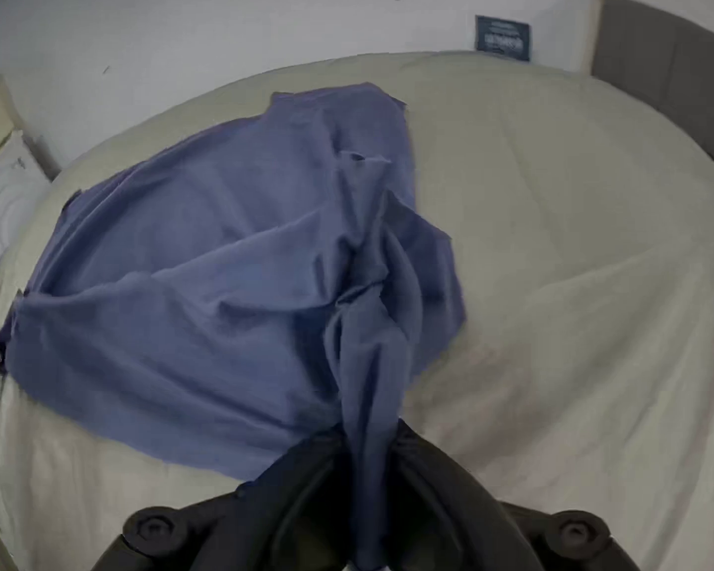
**I want to know how far the spot at pixel column 580, row 312 is from the camera. (in cm)**
about 13.4 cm

**I want to know how far the spot at pixel column 528, row 306 is from the camera. (in cm)**
about 14.2 cm

**I want to know how far the spot at pixel column 186, row 449 is from the camera. (in cm)**
about 13.1 cm

**I want to know how far the spot at pixel column 589, row 212 is from the camera. (in cm)**
about 17.2 cm

